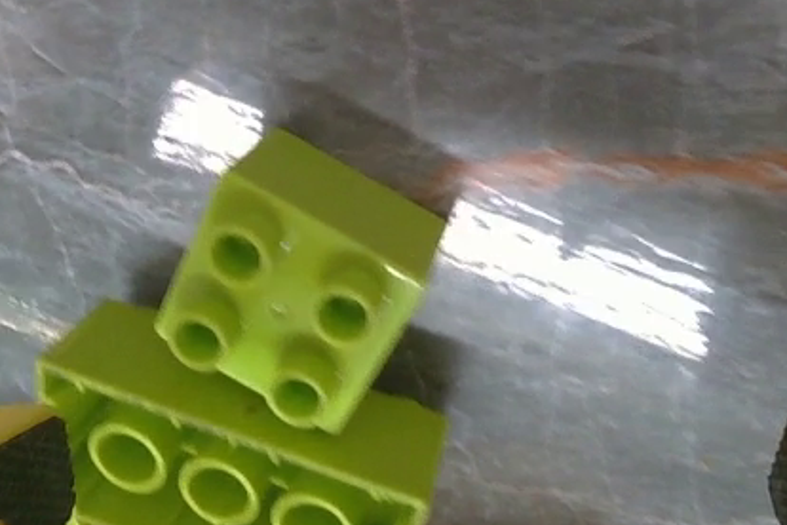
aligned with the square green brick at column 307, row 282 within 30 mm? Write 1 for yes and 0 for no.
1
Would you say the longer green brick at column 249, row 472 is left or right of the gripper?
Left
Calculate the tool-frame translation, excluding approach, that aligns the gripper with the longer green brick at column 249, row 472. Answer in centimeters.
Left: 2.7 cm; down: 2.2 cm
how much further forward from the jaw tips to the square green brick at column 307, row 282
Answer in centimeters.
1.7 cm
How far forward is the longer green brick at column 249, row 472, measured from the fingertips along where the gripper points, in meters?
0.014 m
